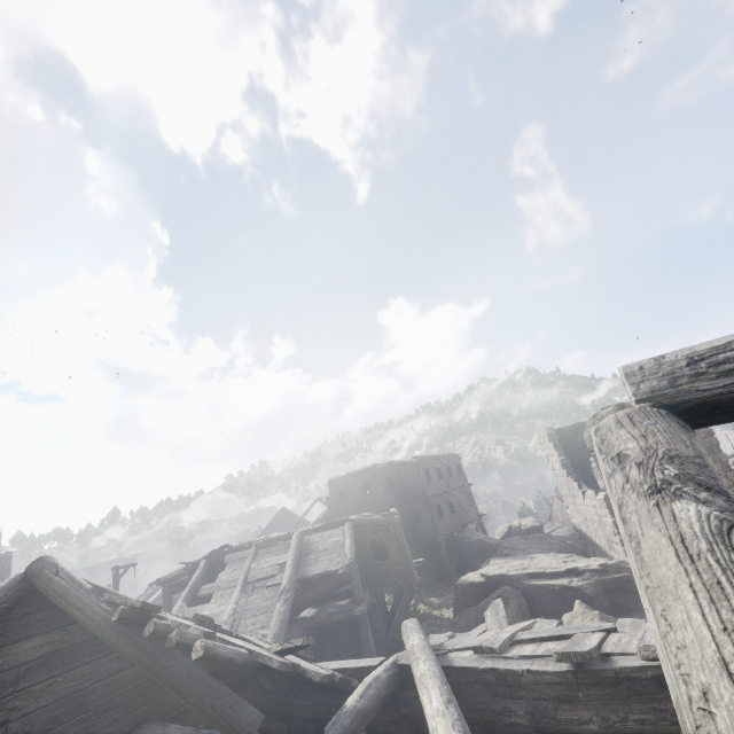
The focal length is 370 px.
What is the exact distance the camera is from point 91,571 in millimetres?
71625

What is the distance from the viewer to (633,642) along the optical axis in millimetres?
5734

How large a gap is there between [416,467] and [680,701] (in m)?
27.7

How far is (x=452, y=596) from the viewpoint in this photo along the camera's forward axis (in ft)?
73.3

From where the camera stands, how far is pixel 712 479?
1.46 meters

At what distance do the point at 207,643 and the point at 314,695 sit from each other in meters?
4.23

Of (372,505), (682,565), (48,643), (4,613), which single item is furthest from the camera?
(372,505)

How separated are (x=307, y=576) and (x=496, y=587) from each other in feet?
30.3

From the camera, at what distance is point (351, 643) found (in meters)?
15.8

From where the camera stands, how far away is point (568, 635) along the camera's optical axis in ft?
21.5

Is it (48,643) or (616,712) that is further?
(48,643)

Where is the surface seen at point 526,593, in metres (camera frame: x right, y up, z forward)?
(7.21, -10.21, 16.55)

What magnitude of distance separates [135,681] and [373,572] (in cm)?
1132

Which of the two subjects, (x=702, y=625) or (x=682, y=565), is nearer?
(x=702, y=625)

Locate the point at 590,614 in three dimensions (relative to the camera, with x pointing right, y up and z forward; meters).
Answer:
(8.39, -9.29, 13.80)

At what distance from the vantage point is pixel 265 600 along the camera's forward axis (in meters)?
13.8

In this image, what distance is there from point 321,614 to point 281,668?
11.1 metres

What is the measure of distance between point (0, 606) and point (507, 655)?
27.2 ft

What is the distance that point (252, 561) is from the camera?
16.3 metres

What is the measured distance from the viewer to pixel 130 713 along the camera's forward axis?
6844mm

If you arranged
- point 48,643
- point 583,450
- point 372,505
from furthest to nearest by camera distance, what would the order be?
point 372,505 > point 583,450 > point 48,643

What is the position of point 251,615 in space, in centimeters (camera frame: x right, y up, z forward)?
(-417, -898, 1327)

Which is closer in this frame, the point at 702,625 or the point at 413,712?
the point at 702,625
